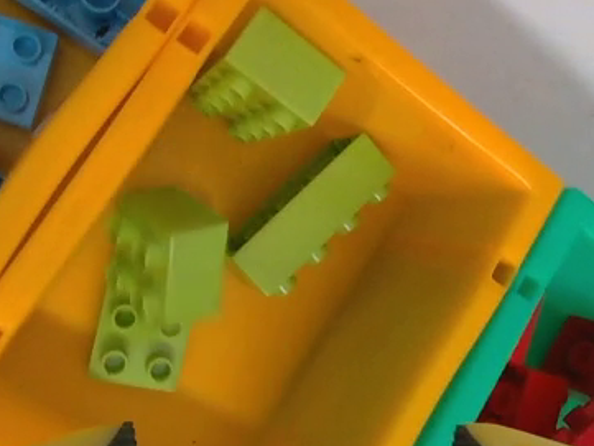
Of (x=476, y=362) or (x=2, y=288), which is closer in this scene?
(x=2, y=288)

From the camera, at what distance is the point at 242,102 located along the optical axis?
19.6 cm

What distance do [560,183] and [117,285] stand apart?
0.147 meters

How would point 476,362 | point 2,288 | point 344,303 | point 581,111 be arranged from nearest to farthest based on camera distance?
1. point 2,288
2. point 476,362
3. point 344,303
4. point 581,111

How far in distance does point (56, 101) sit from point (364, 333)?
134mm

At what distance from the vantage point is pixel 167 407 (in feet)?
0.784

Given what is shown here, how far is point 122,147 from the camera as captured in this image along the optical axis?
158 mm

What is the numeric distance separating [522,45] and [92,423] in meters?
0.233

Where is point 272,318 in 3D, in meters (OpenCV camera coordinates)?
(-0.010, 0.037, 0.250)

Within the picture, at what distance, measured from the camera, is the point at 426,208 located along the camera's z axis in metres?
0.241

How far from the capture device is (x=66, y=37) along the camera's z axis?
21.8 cm

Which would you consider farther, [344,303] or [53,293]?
[344,303]

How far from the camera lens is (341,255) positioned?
0.257 m

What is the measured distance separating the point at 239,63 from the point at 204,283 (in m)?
0.064

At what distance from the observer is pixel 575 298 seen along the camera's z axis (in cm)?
26.1

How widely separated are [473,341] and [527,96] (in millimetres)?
138

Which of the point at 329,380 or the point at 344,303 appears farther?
the point at 344,303

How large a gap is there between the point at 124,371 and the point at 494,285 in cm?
12.5

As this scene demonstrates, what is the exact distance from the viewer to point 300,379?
0.249m

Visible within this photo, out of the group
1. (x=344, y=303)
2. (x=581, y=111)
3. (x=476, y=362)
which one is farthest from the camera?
(x=581, y=111)

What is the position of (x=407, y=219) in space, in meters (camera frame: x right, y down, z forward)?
(0.042, -0.001, 0.252)

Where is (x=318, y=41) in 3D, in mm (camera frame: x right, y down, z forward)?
(6, -51, 183)

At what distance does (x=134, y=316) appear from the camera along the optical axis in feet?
0.727
